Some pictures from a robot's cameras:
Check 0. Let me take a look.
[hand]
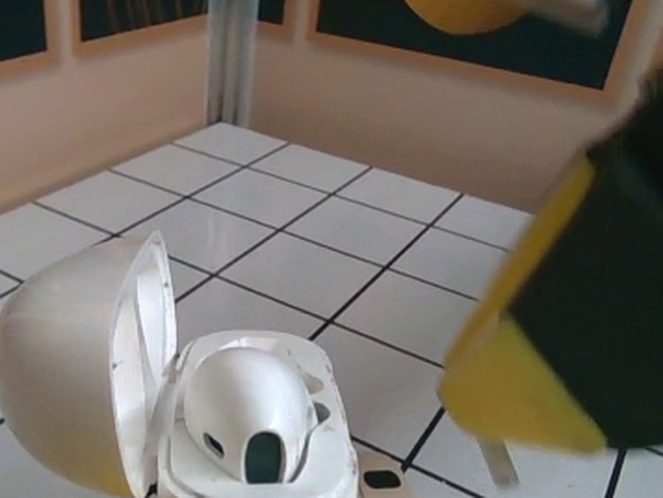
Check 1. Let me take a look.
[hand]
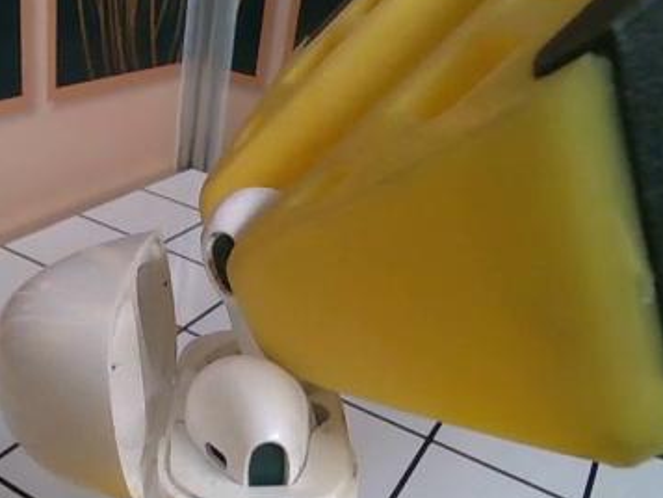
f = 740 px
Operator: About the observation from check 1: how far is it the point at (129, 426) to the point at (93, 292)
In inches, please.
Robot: 0.5 inches.
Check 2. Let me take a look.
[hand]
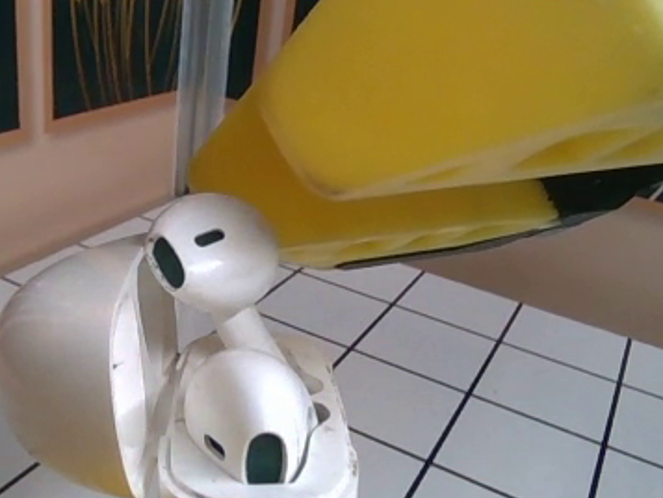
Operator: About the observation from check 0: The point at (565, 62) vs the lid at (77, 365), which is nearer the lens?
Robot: The lid at (77, 365).
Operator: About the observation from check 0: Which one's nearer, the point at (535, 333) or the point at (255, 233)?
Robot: The point at (535, 333).
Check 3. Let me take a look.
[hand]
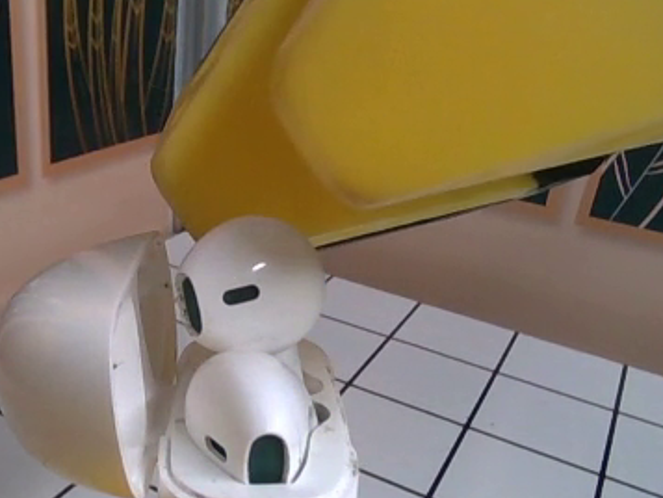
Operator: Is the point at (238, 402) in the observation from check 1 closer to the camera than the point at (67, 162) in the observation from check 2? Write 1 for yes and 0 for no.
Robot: 1
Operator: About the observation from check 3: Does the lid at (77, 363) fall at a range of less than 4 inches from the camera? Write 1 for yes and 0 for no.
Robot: 1
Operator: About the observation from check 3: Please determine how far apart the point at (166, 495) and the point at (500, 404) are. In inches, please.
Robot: 23.1 inches.
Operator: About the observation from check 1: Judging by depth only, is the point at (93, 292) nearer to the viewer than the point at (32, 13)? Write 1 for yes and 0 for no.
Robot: 1
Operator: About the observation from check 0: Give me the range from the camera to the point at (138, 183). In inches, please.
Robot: 27.3 inches.
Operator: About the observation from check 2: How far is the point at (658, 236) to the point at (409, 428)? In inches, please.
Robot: 14.2 inches.
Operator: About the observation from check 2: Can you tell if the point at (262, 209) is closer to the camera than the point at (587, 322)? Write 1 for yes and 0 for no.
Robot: 1
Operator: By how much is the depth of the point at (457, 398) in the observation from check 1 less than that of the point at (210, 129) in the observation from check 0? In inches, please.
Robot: 30.8 inches.
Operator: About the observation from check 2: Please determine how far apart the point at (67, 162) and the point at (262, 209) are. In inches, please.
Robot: 26.8 inches.
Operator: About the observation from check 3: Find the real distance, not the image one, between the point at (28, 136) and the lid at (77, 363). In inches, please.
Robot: 26.3 inches.
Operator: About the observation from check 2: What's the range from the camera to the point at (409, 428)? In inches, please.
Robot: 20.7 inches.
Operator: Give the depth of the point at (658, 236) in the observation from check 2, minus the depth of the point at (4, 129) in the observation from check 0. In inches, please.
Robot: 4.5 inches.
